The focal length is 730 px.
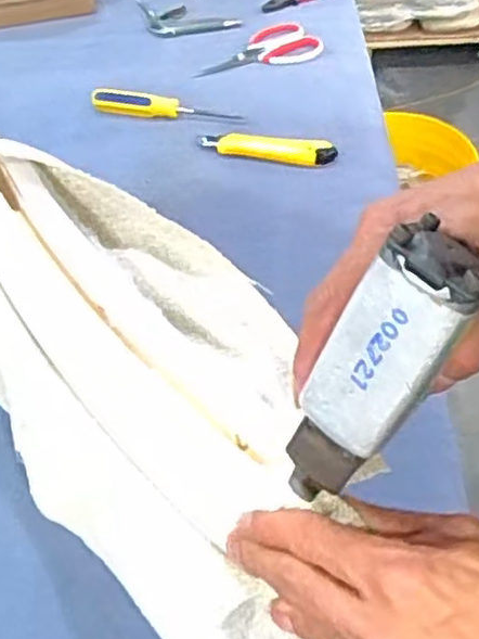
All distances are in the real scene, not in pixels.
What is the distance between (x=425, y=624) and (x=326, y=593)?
1.63 inches

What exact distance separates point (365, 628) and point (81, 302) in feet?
0.790

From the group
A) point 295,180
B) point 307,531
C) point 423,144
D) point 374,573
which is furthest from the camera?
point 423,144

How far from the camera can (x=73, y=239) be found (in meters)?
0.477

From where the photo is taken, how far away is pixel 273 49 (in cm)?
100.0

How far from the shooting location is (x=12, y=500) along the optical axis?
58.8cm

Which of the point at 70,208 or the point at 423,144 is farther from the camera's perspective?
the point at 423,144

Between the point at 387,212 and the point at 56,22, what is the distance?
3.222 ft

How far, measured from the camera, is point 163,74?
0.984m

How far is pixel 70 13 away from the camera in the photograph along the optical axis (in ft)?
3.688

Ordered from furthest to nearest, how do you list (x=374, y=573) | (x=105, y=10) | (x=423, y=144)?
(x=423, y=144) > (x=105, y=10) > (x=374, y=573)

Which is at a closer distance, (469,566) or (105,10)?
(469,566)

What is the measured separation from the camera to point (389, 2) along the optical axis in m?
2.210

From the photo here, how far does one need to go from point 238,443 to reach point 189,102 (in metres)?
0.645

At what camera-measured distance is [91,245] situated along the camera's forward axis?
1.577 feet

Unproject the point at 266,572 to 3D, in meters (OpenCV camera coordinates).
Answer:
(0.012, 0.109, 0.342)

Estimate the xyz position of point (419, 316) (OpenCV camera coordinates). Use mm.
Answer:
(67, -2, 270)

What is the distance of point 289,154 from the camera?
0.842 meters

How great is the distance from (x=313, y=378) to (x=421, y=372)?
4.5 cm

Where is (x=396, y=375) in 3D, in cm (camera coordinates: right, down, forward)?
(6.0, 2.1, 28.3)

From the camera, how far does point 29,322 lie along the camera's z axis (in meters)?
0.475

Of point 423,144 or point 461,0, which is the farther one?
point 461,0

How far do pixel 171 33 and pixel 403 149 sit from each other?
2.283 feet
